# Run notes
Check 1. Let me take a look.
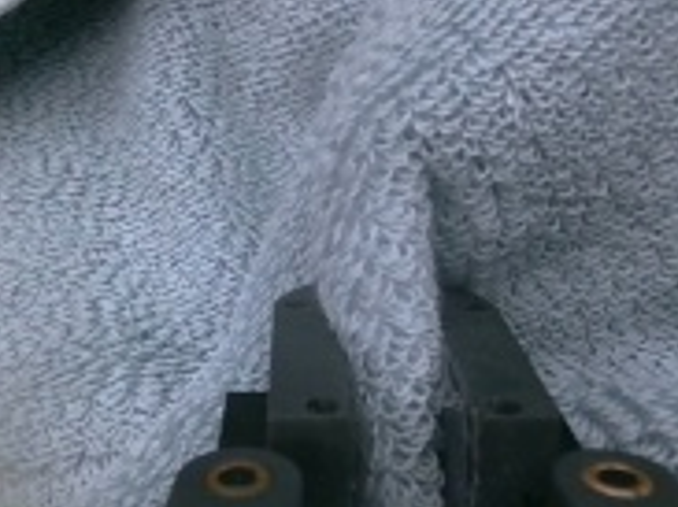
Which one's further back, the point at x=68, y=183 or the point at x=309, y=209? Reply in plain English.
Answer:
The point at x=68, y=183, it's more distant.
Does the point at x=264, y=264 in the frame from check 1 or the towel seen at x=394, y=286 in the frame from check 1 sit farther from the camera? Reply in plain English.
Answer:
Farther: the point at x=264, y=264 in the frame from check 1
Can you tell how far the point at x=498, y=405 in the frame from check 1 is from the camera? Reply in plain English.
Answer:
Somewhere near 79 millimeters.
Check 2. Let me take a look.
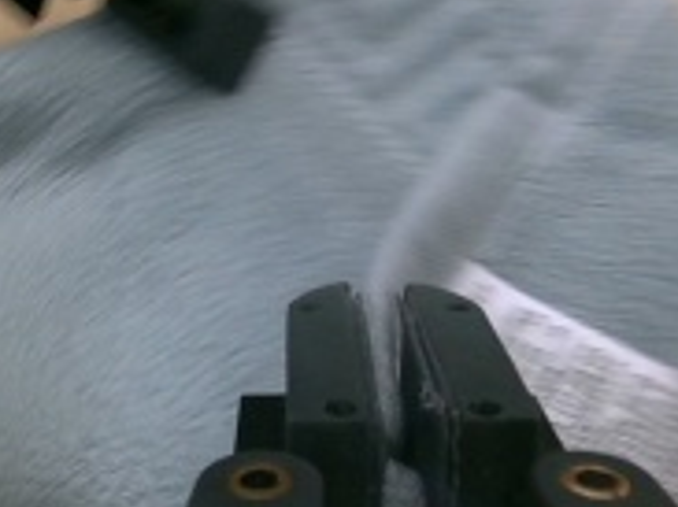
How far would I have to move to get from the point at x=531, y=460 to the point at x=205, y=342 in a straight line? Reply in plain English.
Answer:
That's roughly 91 millimeters.
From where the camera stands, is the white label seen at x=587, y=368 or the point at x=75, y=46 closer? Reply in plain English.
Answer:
It looks like the white label seen at x=587, y=368 is nearer.
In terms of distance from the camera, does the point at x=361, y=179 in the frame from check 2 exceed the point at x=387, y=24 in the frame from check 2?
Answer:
No.
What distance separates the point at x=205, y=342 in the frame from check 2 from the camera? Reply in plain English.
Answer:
Close to 156 millimeters.
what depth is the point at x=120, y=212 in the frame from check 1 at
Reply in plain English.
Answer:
Maybe 141 millimeters.
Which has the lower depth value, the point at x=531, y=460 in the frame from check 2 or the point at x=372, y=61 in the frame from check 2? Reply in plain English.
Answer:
The closer one is the point at x=531, y=460 in the frame from check 2.
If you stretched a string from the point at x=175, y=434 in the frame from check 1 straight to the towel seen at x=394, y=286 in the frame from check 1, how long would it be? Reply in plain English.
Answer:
My estimate is 38 millimeters.
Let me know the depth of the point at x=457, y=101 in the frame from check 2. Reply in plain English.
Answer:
That's 206 millimeters.
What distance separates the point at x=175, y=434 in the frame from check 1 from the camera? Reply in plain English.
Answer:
The point at x=175, y=434 in the frame from check 1 sits about 107 millimeters away.
